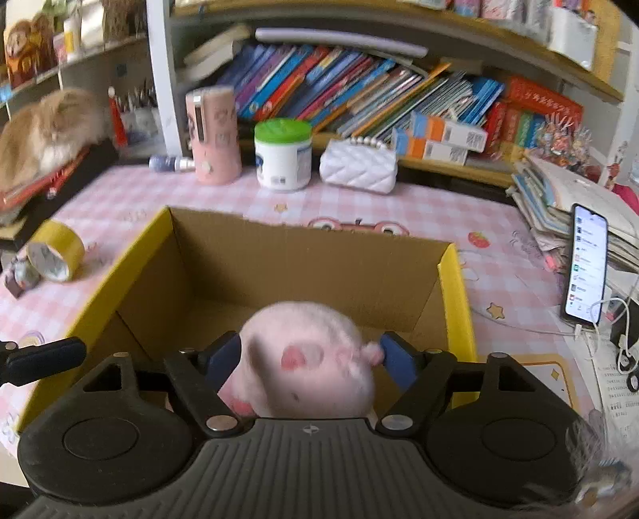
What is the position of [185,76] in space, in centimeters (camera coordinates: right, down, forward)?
(-24.7, -38.2, 47.9)

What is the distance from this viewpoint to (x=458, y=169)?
19.79 inches

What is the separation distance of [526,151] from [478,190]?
0.22m

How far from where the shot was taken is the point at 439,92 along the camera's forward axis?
470 mm

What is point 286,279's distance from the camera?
0.873 ft

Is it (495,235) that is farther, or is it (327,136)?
(327,136)

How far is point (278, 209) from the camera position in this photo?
448 mm

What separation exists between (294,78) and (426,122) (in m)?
0.27

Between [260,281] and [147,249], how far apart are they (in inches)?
4.19

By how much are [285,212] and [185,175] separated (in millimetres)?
249

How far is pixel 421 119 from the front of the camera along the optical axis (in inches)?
18.62

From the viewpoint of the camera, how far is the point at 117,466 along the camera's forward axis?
0.120 ft

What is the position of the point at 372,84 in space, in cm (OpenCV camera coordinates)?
(12.3, -34.6, 48.7)

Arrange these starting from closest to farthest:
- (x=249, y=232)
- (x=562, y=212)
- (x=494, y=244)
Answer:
(x=249, y=232) < (x=562, y=212) < (x=494, y=244)

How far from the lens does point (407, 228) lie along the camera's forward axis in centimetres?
42.3

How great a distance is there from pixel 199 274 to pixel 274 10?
515 mm

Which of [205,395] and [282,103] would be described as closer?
[205,395]

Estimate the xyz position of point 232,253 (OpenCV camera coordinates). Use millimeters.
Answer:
(-66, -10, 256)

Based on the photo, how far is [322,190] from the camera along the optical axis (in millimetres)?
491

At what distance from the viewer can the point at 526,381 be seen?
0.07 metres

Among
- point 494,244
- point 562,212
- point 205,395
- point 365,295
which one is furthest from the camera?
point 494,244

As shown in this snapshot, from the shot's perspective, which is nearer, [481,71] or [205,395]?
[205,395]

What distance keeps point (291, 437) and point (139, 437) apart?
0.03m
